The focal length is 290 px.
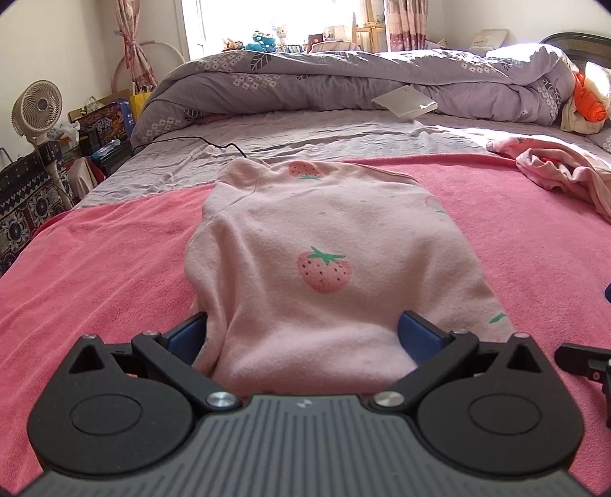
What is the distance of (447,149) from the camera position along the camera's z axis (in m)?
0.461

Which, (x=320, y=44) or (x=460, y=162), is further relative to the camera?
(x=320, y=44)

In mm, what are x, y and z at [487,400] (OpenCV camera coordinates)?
(43, 36, 51)

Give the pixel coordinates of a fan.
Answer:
[36, 111]

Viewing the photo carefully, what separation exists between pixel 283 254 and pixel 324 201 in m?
0.072

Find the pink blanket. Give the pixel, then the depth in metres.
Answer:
(95,260), 0.235 metres

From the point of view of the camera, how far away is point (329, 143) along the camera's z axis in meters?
0.497

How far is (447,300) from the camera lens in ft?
0.449

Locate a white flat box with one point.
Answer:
[404, 101]

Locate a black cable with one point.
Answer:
[220, 146]

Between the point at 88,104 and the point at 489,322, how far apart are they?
90.41 inches

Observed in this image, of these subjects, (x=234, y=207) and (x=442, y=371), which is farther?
(x=234, y=207)

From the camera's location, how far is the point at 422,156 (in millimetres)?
390

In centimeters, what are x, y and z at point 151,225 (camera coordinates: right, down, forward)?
(-17.3, -2.6, 28.3)

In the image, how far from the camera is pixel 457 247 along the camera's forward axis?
15.6cm

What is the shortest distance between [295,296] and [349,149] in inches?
14.93

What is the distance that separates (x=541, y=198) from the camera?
0.283 m

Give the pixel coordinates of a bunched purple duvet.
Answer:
(343,80)

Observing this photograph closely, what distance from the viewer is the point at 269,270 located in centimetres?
15.6

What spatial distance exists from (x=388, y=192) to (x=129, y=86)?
2.524 meters

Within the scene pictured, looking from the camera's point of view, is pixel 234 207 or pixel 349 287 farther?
pixel 234 207

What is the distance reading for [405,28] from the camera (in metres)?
1.557
